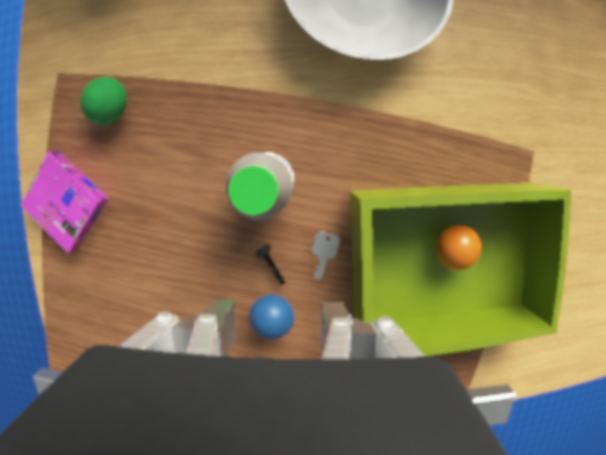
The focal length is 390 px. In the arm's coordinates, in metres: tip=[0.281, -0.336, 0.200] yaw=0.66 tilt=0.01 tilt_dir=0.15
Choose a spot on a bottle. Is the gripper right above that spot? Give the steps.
Bottle: at (259, 184)
Spot straight below the gripper: (291, 229)
Gap right in the image ≈ -0.017 m
Gap up in the image ≈ 0.046 m
Image right, in the arm's axes = (cos(yaw), sin(yaw)) = (cos(0.66), sin(0.66)) = (0.790, 0.613)
Image up, in the arm's axes = (-sin(yaw), cos(yaw)) = (-0.613, 0.790)
Move = gap right × image right + gap up × image up = -0.017 × (0.790, 0.613) + 0.046 × (-0.613, 0.790) = (-0.042, 0.026) m
New position = tip + move = (0.281, -0.336) + (-0.042, 0.026) = (0.239, -0.310) m
Length of the move = √((-0.042)² + 0.026²) = 0.049 m
Lined up (within 0.02 m)? 0.049 ≥ 0.02, so no
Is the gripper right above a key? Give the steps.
Key: at (323, 250)
Spot straight below the gripper: (291, 229)
Gap right in the image ≈ 0.029 m
Gap up in the image ≈ -0.018 m
Image right, in the arm's axes = (cos(yaw), sin(yaw)) = (cos(0.66), sin(0.66)) = (0.790, 0.613)
Image up, in the arm's axes = (-sin(yaw), cos(yaw)) = (-0.613, 0.790)
Move = gap right × image right + gap up × image up = 0.029 × (0.790, 0.613) + (-0.018) × (-0.613, 0.790) = (0.034, 0.004) m
New position = tip + move = (0.281, -0.336) + (0.034, 0.004) = (0.315, -0.332) m
Length of the move = √(0.034² + 0.004²) = 0.034 m
Lined up (within 0.02 m)? 0.034 ≥ 0.02, so no
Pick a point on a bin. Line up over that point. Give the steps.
Bin: at (476, 296)
Spot straight below the gripper: (291, 229)
Gap right in the image ≈ 0.180 m
Gap up in the image ≈ -0.065 m
Image right, in the arm's axes = (cos(yaw), sin(yaw)) = (cos(0.66), sin(0.66)) = (0.790, 0.613)
Image up, in the arm's axes = (-sin(yaw), cos(yaw)) = (-0.613, 0.790)
Move = gap right × image right + gap up × image up = 0.180 × (0.790, 0.613) + (-0.065) × (-0.613, 0.790) = (0.182, 0.059) m
New position = tip + move = (0.281, -0.336) + (0.182, 0.059) = (0.463, -0.277) m
Length of the move = √(0.182² + 0.059²) = 0.191 m
Lined up to begin with (within 0.02 m)? 0.191 ≥ 0.02, so no
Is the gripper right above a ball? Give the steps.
Ball: at (271, 316)
Spot straight below the gripper: (291, 229)
Gap right in the image ≈ -0.015 m
Gap up in the image ≈ -0.067 m
Image right, in the arm's axes = (cos(yaw), sin(yaw)) = (cos(0.66), sin(0.66)) = (0.790, 0.613)
Image up, in the arm's axes = (-sin(yaw), cos(yaw)) = (-0.613, 0.790)
Move = gap right × image right + gap up × image up = -0.015 × (0.790, 0.613) + (-0.067) × (-0.613, 0.790) = (0.029, -0.062) m
New position = tip + move = (0.281, -0.336) + (0.029, -0.062) = (0.310, -0.398) m
Length of the move = √(0.029² + (-0.062)²) = 0.068 m
Lined up (within 0.02 m)? 0.068 ≥ 0.02, so no
